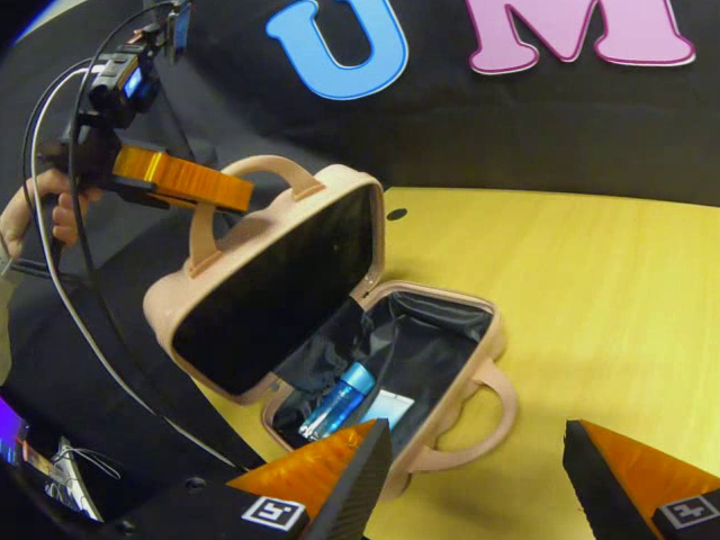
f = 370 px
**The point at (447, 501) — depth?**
about 13.1 inches

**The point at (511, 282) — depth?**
about 21.9 inches

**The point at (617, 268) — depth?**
about 18.3 inches

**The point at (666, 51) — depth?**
about 11.3 inches

